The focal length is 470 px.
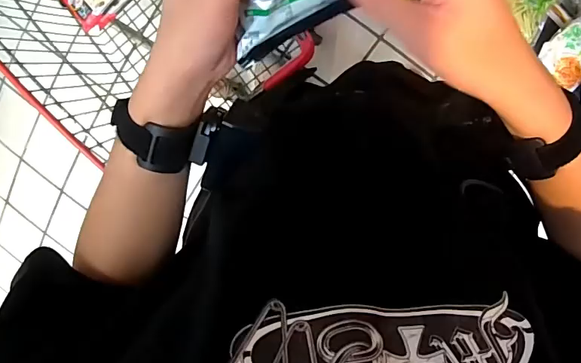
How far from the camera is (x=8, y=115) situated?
4.737ft

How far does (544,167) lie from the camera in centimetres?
25.9

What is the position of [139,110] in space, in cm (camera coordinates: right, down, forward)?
(-9.9, -4.6, 29.3)

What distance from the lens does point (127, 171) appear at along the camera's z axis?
0.323 metres

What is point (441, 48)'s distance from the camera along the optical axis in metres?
0.228

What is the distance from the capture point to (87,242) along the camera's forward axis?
13.56 inches

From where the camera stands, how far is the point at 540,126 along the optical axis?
242 mm

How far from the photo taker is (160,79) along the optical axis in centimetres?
27.6

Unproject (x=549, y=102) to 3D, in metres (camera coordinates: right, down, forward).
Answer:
(0.149, -0.046, 0.237)

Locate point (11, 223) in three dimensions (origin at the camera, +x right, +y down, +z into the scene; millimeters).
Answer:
(-1103, 164, 1593)

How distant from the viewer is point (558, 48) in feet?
2.840

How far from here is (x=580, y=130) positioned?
0.790ft
